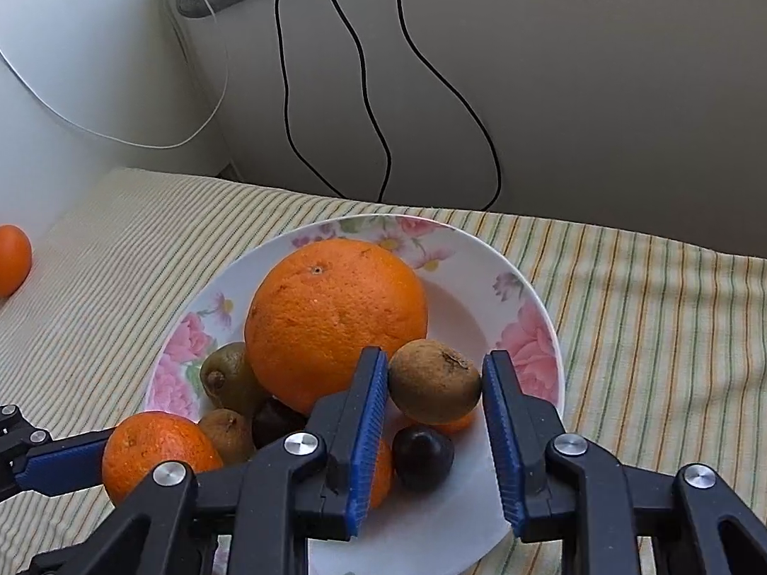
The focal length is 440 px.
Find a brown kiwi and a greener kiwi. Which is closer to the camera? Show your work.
Brown kiwi: at (436, 380), depth ≈ 11.3 cm
Greener kiwi: at (226, 380), depth ≈ 15.5 cm
Compare the depths: 11.3 < 15.5
Answer: brown kiwi
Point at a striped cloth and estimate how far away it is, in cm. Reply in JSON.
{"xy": [710, 370], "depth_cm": 15.6}
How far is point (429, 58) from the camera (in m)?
0.35
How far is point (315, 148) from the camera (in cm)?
47.7
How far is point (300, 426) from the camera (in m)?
0.15
